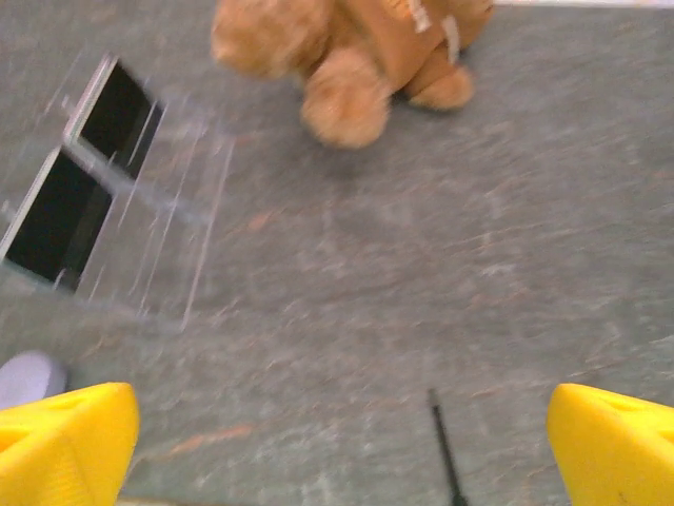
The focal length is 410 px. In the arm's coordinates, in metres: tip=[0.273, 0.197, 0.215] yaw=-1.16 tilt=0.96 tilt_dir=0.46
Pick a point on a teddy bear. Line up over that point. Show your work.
Teddy bear: at (354, 53)
Where the gripper would land: (364, 452)
Gap right in the picture ≈ 0.003 m
Gap up in the picture ≈ 0.289 m
Picture right, in the arm's axes = (cos(yaw), sin(yaw)) = (cos(-1.16), sin(-1.16)) = (0.399, -0.917)
Picture up, in the arm's axes = (-sin(yaw), cos(yaw)) = (0.917, 0.399)
Move = gap right · picture right + gap up · picture up = 0.003 · (0.399, -0.917) + 0.289 · (0.917, 0.399) = (0.266, 0.113) m
Goal = tip + move = (0.273, 0.197) + (0.266, 0.113) = (0.539, 0.310) m
Distance to move = √(0.266² + 0.113²) = 0.289 m
Lined up before the move (within 0.02 m)? 0.289 ≥ 0.02, so no
